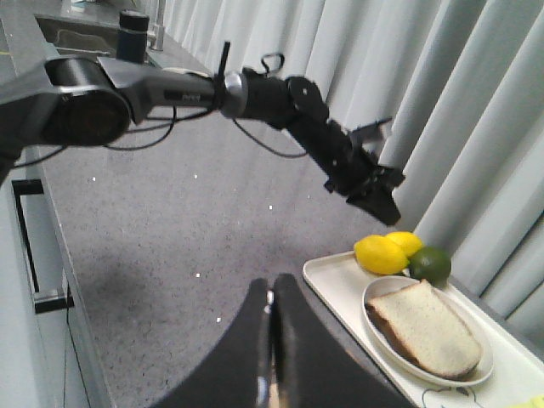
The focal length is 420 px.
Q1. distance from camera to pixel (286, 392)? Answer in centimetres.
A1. approximately 6.2 centimetres

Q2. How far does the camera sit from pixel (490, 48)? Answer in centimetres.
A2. approximately 74.7 centimetres

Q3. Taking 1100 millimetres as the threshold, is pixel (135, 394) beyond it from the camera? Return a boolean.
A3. false

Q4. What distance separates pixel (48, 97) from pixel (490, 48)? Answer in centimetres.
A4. approximately 71.6 centimetres

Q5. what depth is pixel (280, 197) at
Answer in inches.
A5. approximately 34.5 inches

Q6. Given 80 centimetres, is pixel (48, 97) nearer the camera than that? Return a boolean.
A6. true

